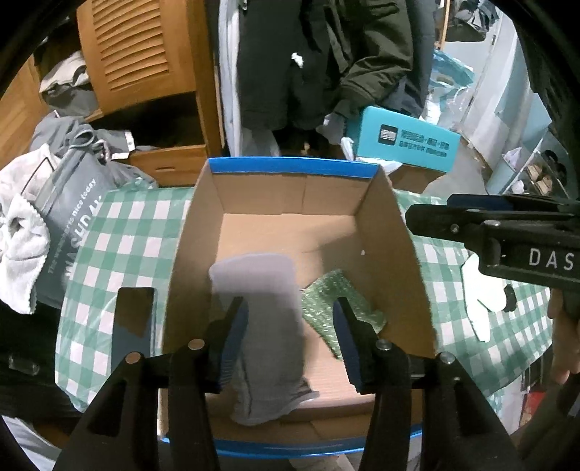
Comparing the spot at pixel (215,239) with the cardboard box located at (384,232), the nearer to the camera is the cardboard box located at (384,232).
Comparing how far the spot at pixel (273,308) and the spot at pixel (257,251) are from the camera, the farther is the spot at pixel (257,251).
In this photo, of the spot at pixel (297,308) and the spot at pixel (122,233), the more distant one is the spot at pixel (122,233).
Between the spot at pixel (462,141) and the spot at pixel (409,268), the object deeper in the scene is the spot at pixel (462,141).
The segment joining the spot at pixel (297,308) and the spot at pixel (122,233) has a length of 32.8 centimetres.
